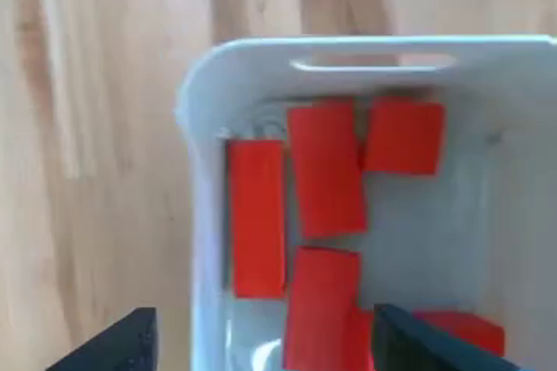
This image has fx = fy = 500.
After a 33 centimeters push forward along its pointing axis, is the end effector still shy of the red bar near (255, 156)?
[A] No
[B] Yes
[A] No

